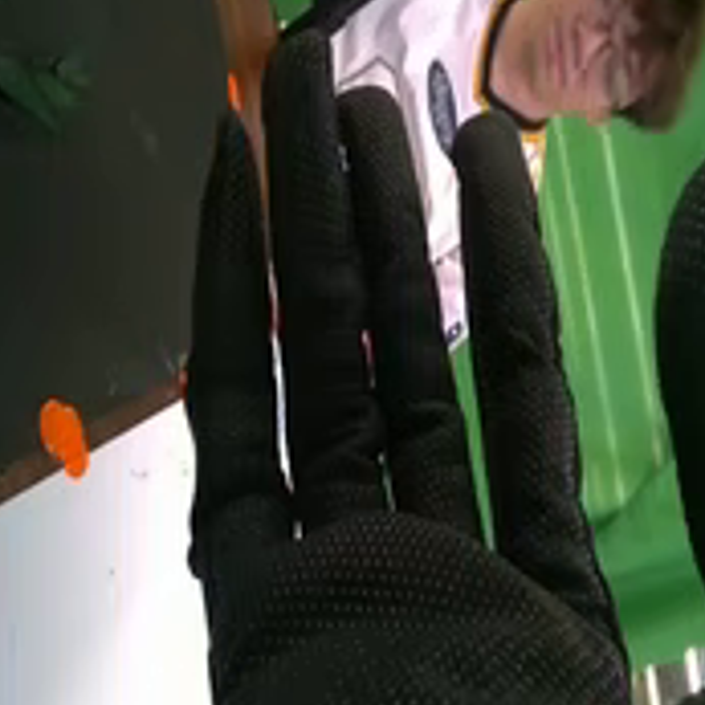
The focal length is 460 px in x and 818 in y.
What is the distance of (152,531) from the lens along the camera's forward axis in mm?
239

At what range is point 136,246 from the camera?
26.1 centimetres

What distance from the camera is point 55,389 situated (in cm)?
20.4

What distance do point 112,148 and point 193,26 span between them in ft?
0.408

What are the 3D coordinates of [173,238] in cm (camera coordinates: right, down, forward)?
(-10.8, -3.9, 28.9)

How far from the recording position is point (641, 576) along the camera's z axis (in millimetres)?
1191

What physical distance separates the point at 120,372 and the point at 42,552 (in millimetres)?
60

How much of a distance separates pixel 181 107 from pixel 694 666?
1.524 metres

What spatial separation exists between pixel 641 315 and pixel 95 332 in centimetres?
131.5

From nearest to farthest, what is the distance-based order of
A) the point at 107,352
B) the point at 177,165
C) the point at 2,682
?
the point at 2,682, the point at 107,352, the point at 177,165

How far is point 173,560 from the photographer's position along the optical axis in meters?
0.249

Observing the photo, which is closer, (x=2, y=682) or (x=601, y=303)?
(x=2, y=682)

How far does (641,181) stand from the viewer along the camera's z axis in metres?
1.168

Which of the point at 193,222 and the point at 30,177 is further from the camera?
the point at 193,222

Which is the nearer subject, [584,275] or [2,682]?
[2,682]

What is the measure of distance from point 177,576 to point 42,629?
7.0 cm

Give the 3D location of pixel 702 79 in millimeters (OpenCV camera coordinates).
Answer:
(927, -406, 1114)

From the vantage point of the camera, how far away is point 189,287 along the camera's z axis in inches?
11.64

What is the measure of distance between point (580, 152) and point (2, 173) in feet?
4.167

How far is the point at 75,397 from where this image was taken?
0.695 feet

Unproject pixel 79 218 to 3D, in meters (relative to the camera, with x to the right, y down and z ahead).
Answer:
(-0.129, -0.036, 0.229)

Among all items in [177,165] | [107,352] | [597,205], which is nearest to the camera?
[107,352]

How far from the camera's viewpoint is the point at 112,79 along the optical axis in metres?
0.264
